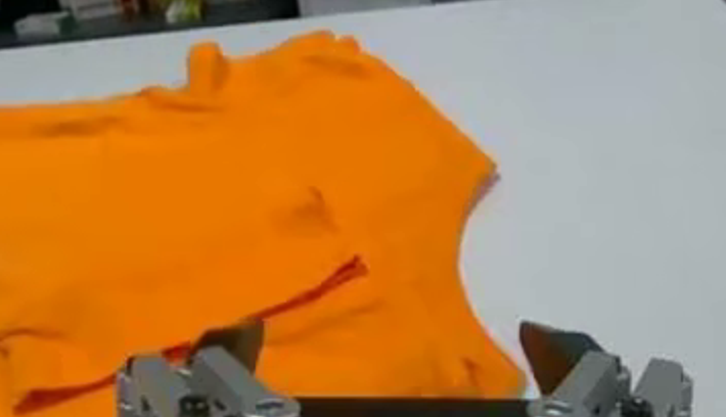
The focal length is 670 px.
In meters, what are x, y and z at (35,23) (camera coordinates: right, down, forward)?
(-0.854, -0.483, 1.716)

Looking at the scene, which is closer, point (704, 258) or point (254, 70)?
point (704, 258)

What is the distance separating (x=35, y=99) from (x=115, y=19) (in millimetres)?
1327

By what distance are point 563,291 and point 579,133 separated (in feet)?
0.45

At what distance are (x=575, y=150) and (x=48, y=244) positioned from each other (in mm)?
305

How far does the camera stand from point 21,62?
624 millimetres

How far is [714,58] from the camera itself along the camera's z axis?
453mm

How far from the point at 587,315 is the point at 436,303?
0.06 metres

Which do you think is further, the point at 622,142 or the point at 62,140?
the point at 62,140

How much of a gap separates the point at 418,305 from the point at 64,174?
26.5cm

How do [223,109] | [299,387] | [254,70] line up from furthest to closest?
[254,70] > [223,109] > [299,387]

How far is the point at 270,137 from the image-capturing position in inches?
17.16

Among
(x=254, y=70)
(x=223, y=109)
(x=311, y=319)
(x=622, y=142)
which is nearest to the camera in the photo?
(x=311, y=319)

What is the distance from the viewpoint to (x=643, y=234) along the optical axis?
0.32 metres

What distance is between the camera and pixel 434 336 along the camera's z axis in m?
0.28

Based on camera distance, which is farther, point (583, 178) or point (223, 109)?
point (223, 109)

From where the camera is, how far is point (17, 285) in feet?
1.14

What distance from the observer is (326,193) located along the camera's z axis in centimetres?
37.8

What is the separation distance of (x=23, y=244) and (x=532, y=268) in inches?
10.94

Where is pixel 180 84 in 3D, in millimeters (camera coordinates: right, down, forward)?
(-147, -100, 534)

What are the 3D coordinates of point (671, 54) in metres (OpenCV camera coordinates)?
(0.217, -0.108, 0.464)

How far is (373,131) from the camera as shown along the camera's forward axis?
426mm

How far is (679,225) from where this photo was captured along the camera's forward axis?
1.063ft
